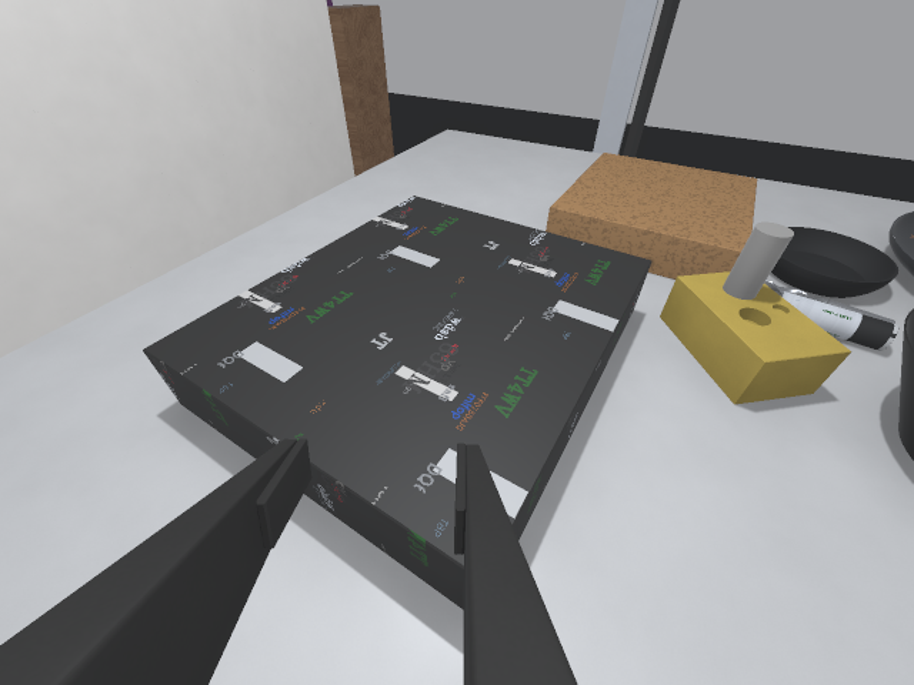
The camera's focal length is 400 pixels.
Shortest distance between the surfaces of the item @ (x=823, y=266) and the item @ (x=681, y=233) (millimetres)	17
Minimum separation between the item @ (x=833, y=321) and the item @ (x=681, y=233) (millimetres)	33
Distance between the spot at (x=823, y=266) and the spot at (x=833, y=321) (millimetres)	117
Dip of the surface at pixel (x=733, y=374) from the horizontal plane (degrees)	90
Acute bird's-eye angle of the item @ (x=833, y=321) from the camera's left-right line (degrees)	35
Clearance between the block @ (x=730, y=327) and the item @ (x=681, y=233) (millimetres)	26
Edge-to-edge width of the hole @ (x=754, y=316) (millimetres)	19
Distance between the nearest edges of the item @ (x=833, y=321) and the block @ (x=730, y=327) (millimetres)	26
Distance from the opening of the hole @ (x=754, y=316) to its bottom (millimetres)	9
